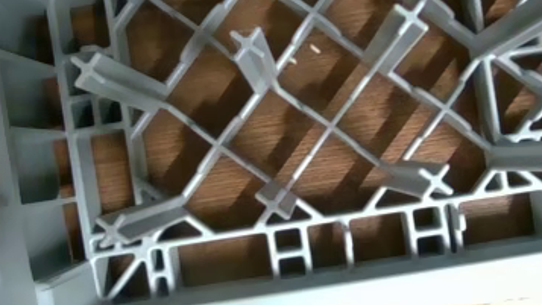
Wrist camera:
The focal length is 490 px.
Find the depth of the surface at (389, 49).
7.0 inches

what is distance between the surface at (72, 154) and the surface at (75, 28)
2.5 inches

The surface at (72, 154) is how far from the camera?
9.6 inches

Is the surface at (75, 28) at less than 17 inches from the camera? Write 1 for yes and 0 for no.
1

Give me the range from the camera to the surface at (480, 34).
8.8 inches

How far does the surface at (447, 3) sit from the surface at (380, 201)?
4.1 inches

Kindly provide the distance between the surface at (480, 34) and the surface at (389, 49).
2.8 inches

